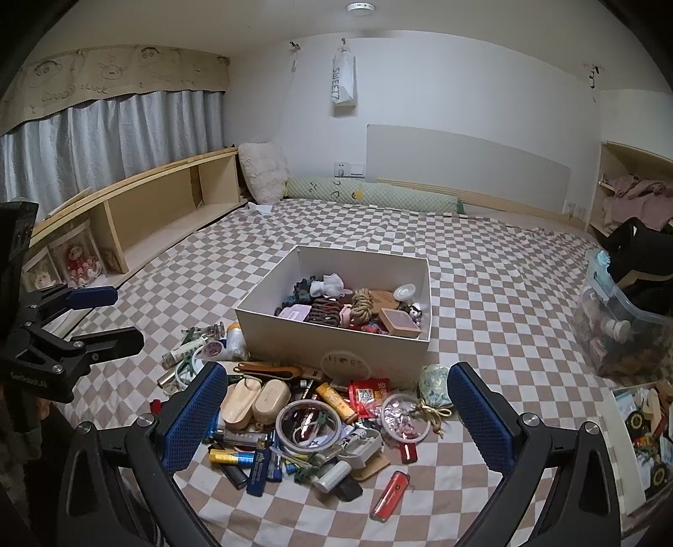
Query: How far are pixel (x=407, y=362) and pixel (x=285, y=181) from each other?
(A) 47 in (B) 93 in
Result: A
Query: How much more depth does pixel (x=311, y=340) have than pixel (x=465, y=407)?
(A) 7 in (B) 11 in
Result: B
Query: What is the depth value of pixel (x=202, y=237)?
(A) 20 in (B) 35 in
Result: B
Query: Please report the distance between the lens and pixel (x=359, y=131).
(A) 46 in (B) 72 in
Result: A
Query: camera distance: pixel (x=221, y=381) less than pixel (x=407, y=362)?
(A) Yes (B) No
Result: A
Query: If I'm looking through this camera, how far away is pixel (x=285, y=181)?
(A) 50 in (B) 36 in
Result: A
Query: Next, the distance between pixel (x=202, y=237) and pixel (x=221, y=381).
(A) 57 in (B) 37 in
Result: B
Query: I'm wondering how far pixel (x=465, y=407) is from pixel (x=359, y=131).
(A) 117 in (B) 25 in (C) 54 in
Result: C
